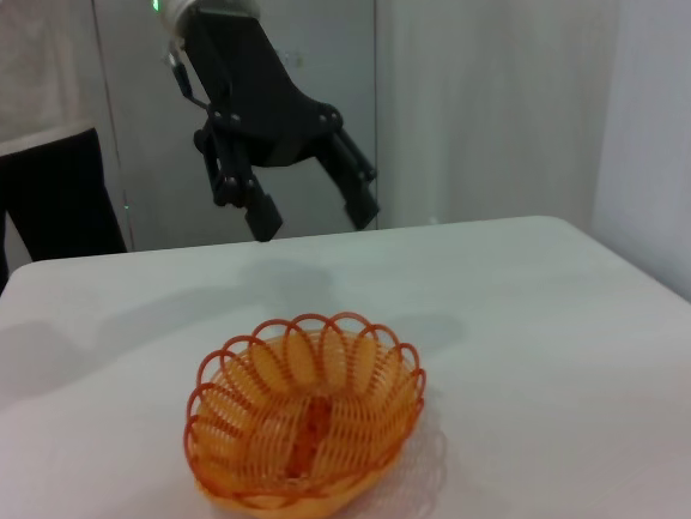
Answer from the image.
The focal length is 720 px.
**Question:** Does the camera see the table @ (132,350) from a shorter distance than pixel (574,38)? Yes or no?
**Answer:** yes

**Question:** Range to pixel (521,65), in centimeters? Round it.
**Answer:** 101cm from the camera.

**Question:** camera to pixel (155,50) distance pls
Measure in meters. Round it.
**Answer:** About 1.65m.

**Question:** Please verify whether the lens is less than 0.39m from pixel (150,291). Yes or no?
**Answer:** no

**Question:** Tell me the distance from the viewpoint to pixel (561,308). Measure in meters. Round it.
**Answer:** Roughly 0.67m.

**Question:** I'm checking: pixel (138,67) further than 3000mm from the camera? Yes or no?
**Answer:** no

